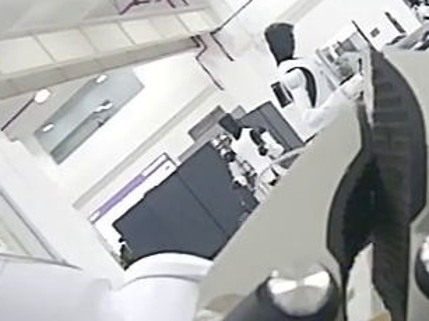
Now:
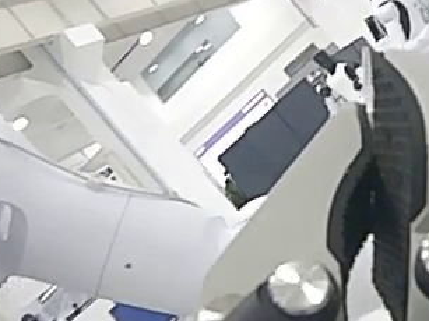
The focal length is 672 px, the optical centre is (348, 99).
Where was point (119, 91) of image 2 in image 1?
[9, 151]
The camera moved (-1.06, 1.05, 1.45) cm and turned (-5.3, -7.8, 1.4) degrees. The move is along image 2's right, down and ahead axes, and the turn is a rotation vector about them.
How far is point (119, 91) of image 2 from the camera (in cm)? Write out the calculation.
In image 1: (9, 151)
Lens distortion: too large to triangulate
Depth by eye ≈ 562.7 cm
